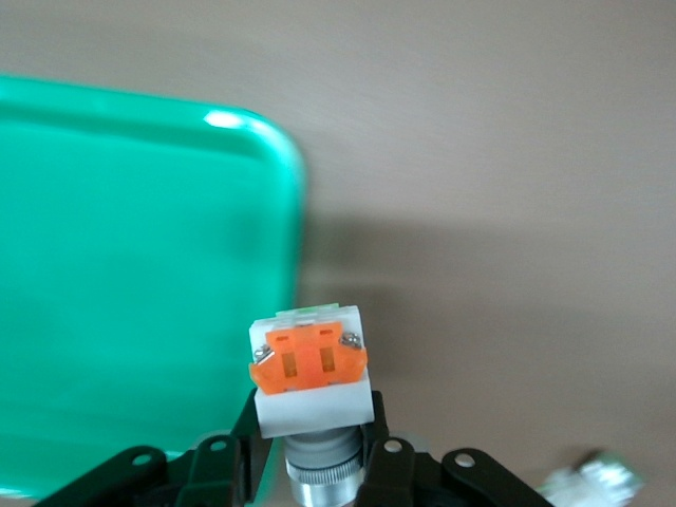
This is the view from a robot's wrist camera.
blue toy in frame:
No.
orange block (x, y):
x=308, y=370
pixel x=524, y=164 to pixel x=79, y=107 straight line:
25.9 centimeters.
